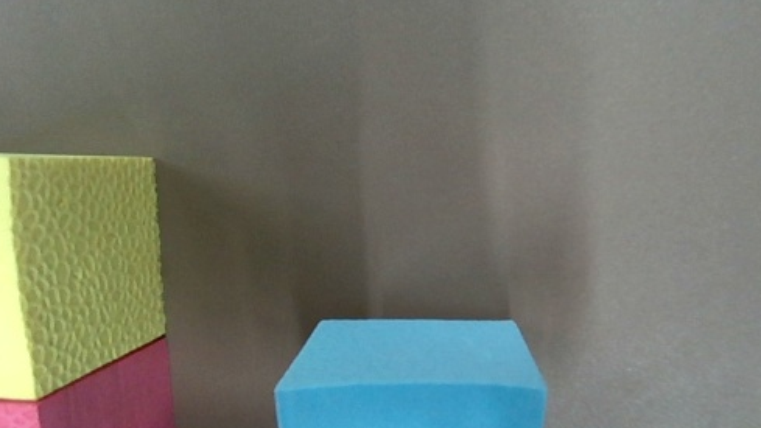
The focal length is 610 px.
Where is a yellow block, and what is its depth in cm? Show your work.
Position in the image: (55, 249)
Endpoints: (57, 156), (57, 388)
Size in the image = 388 − 156 = 232 px
Actual size ≈ 6.0 cm
Distance = focal length × actual size / size in the image = 610 × 6.0 / 232 = 15.8 cm
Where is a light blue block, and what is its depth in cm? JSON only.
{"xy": [411, 420], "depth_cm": 12.8}
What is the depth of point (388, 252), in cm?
19.0
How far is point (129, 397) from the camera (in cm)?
18.4
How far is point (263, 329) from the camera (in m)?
0.200
